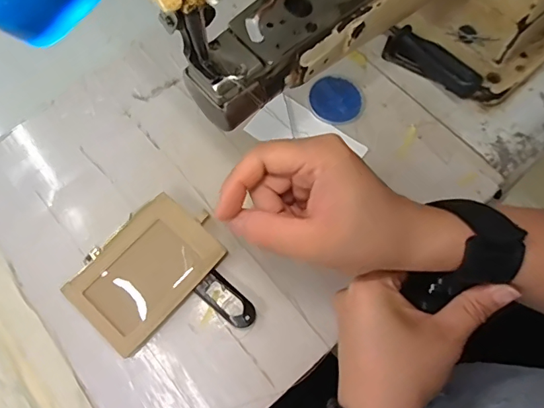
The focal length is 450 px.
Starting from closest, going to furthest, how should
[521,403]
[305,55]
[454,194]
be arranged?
[305,55] < [521,403] < [454,194]

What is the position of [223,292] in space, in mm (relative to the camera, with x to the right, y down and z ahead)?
(-38, 69, 353)

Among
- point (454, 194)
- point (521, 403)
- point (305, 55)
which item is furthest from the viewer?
point (454, 194)

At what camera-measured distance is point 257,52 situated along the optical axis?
0.256 metres

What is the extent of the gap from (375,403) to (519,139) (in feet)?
0.920

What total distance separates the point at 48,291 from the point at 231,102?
0.716ft

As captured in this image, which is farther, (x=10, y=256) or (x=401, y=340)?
(x=10, y=256)

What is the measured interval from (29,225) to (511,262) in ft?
1.169

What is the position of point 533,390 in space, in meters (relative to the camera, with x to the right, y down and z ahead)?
(0.189, 0.135, 0.342)

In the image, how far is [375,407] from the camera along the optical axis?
0.868 feet

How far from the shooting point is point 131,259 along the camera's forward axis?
345 mm

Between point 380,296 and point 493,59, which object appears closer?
point 380,296

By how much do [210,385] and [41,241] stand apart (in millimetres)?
180

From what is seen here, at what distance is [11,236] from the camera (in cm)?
36.0

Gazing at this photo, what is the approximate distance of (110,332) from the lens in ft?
1.074

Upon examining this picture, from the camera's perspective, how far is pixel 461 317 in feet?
0.952

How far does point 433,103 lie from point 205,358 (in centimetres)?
29.8

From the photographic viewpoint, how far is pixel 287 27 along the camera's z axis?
26.1 centimetres

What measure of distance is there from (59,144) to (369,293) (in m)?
0.288

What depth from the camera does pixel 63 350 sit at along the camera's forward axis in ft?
1.086

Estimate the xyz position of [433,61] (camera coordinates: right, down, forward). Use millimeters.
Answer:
(142, -126, 411)

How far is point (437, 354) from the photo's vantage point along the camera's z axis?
0.907 ft

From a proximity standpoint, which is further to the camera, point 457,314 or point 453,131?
point 453,131
